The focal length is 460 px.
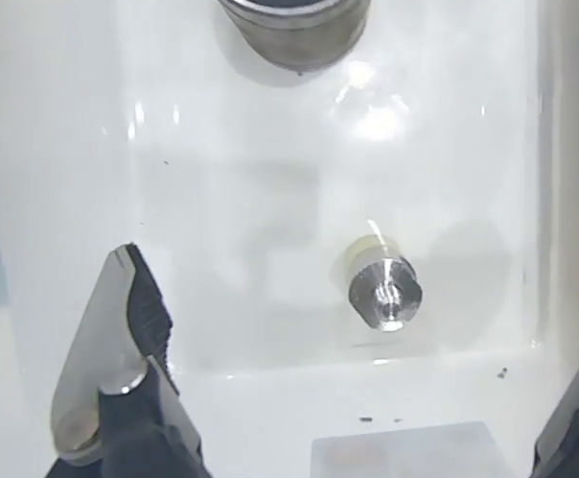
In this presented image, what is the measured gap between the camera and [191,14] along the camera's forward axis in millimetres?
182

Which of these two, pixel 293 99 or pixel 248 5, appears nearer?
pixel 248 5

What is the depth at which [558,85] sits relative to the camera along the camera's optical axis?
0.17 metres

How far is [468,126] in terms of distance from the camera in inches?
7.08

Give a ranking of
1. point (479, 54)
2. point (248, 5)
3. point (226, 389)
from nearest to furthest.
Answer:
point (248, 5) < point (479, 54) < point (226, 389)

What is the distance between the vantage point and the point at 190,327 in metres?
0.21

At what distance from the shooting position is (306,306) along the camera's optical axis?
201mm

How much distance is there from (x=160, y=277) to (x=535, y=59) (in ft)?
0.59

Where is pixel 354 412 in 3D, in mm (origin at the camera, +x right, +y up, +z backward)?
(28, -78, -209)

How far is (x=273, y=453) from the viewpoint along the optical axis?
21.5 cm

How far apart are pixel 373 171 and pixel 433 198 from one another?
28 mm

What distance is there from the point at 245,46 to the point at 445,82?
0.265 feet

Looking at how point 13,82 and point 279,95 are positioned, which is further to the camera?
point 279,95

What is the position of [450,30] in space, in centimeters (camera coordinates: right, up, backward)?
(6.3, 8.6, -17.3)

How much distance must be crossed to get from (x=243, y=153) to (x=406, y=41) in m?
0.08

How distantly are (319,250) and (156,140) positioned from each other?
0.08 metres

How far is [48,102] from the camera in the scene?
0.509ft

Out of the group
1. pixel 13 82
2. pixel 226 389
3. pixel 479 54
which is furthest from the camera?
pixel 226 389

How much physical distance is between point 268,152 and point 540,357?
6.00 inches

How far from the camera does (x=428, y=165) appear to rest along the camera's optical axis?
0.18m

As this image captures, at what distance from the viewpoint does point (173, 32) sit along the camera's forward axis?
0.604ft

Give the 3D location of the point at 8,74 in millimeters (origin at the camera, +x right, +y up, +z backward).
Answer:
(-75, 45, -137)
